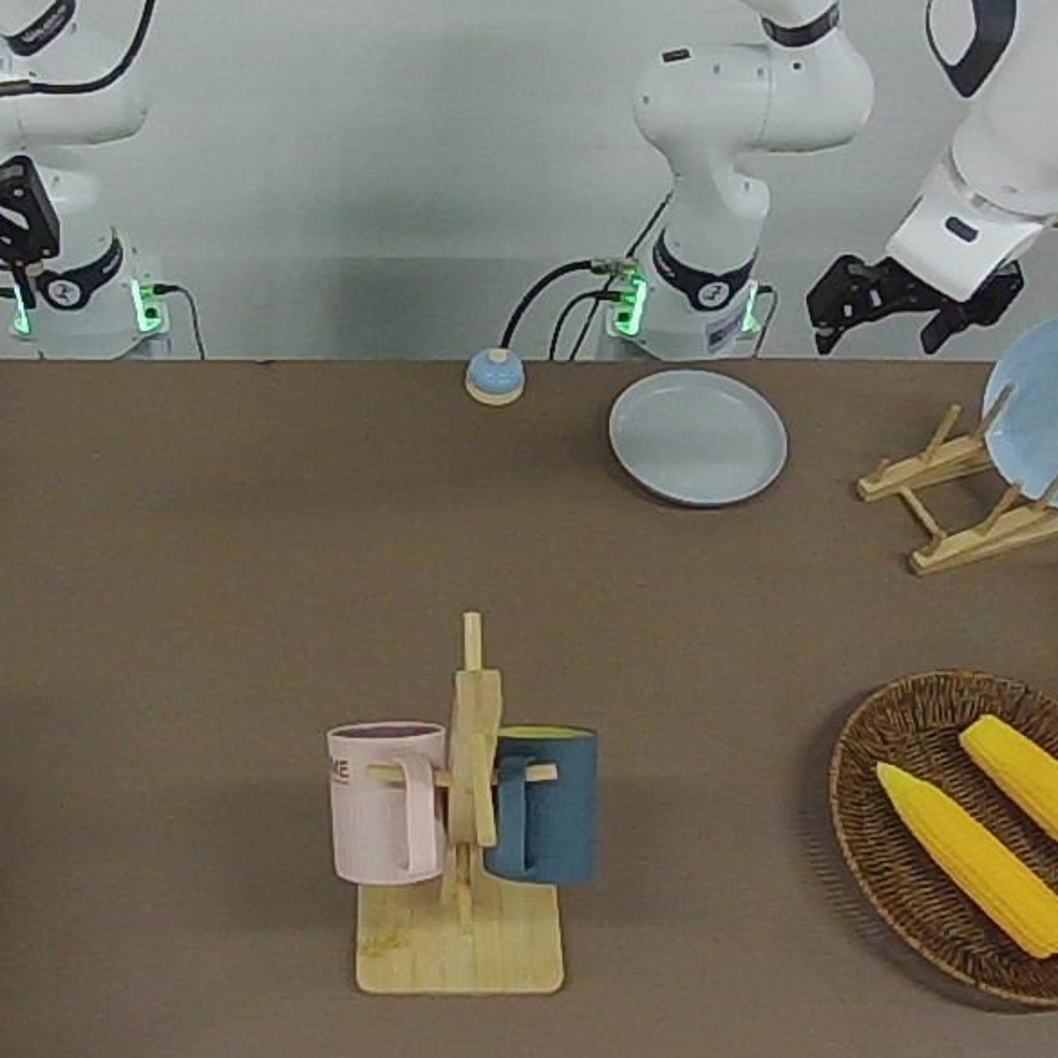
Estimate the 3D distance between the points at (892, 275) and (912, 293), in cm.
2.6
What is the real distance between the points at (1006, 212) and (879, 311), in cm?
14.2
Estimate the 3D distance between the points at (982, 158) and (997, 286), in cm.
17.4
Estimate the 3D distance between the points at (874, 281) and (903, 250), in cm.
10.5
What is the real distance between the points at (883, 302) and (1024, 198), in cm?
15.6
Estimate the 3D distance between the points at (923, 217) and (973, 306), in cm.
19.2
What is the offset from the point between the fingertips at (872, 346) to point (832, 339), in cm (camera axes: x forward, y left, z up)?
-3.4, 4.6, -0.1
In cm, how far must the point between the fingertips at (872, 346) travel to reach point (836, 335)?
5.9
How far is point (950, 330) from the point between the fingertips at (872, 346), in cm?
5.9
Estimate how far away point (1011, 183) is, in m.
0.70
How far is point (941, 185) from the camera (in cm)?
73.0
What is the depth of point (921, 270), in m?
0.73
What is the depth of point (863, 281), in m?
0.83
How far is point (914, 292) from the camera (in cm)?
83.4
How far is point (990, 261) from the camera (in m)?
0.72
